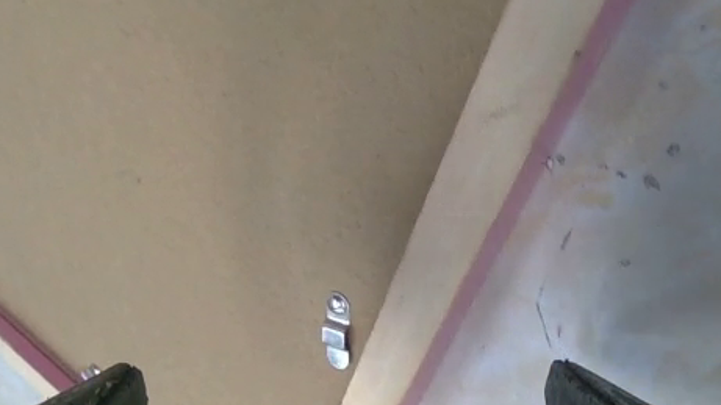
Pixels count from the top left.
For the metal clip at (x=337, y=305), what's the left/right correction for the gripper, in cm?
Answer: left: 0.4 cm
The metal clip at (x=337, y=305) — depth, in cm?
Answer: 19.7 cm
